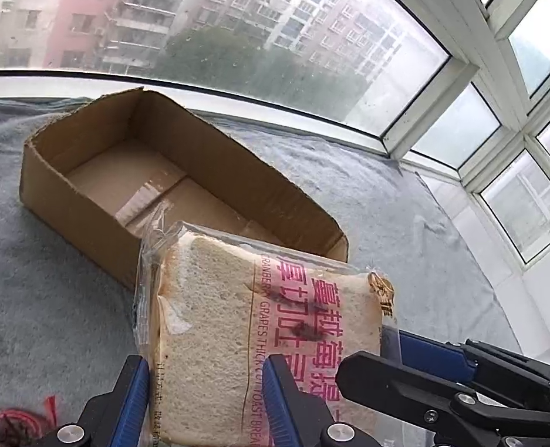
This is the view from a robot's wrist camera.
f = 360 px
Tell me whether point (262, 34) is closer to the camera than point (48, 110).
No

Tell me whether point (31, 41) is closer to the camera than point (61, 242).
No

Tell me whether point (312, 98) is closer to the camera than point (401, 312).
No

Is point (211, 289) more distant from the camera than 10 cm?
Yes

